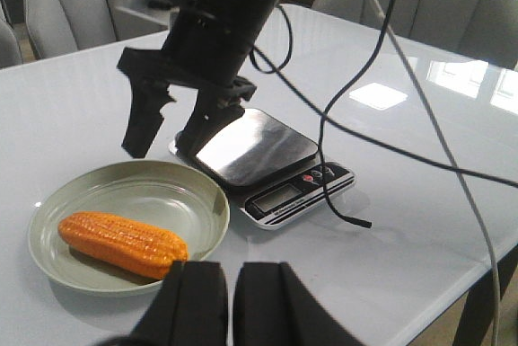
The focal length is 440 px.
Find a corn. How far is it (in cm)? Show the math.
Pixel: (123, 244)
Opposite edges: (115, 266), (129, 219)
Apparent size = √((129 − 115)² + (266 − 219)²) = 49 px
Real size ≈ 4.6 cm
Distance = focal length × real size / apparent size = 440 × 4.6 / 49 = 41.3 cm
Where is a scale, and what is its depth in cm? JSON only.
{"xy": [252, 146], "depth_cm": 53.0}
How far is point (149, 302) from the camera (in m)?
0.39
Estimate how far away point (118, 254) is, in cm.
39.2
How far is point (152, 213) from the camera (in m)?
0.48
